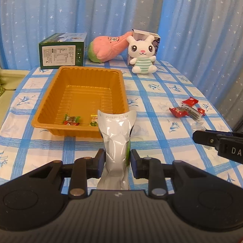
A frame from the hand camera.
pixel (x=97, y=85) vs pixel (x=26, y=163) farther ... pixel (x=97, y=85)
camera range to the orange tray at pixel (x=86, y=74) ... 44.5 cm
the silver snack pouch at pixel (x=116, y=138) depth (from camera) ... 15.1 cm
depth at the pink plush at pixel (x=110, y=47) ... 58.9 cm
